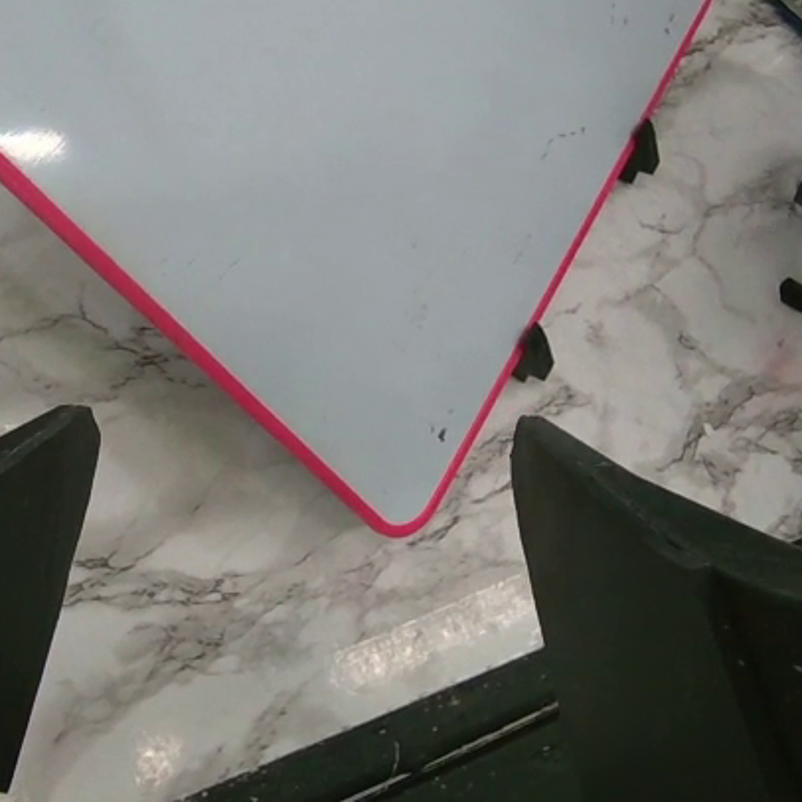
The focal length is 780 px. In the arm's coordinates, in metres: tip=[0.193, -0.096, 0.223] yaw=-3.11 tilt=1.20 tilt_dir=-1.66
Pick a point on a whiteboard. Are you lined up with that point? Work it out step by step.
Whiteboard: at (319, 99)
Going straight down, the gripper lands at: (181, 519)
Error right in the image ≈ 0.033 m
Error up in the image ≈ 0.148 m
Image right, in the arm's axes = (cos(yaw), sin(yaw)) = (cos(-3.11), sin(-3.11)) = (-1.000, -0.032)
Image up, in the arm's axes = (-sin(yaw), cos(yaw)) = (0.032, -1.000)
Move = error right · image right + error up · image up = 0.033 · (-1.000, -0.032) + 0.148 · (0.032, -1.000) = (-0.028, -0.149) m
New position = tip + move = (0.193, -0.096) + (-0.028, -0.149) = (0.165, -0.245) m
Length of the move = √((-0.028)² + (-0.149)²) = 0.152 m
Lined up (within 0.02 m)? 0.152 ≥ 0.02, so no
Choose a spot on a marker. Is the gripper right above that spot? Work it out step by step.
Marker: at (799, 297)
Going straight down, the gripper lands at: (181, 519)
Error right in the image ≈ 0.369 m
Error up in the image ≈ 0.137 m
Image right, in the arm's axes = (cos(yaw), sin(yaw)) = (cos(-3.11), sin(-3.11)) = (-1.000, -0.032)
Image up, in the arm's axes = (-sin(yaw), cos(yaw)) = (0.032, -1.000)
Move = error right · image right + error up · image up = 0.369 · (-1.000, -0.032) + 0.137 · (0.032, -1.000) = (-0.365, -0.149) m
New position = tip + move = (0.193, -0.096) + (-0.365, -0.149) = (-0.172, -0.245) m
Length of the move = √((-0.365)² + (-0.149)²) = 0.394 m
Lined up (within 0.02 m)? 0.394 ≥ 0.02, so no
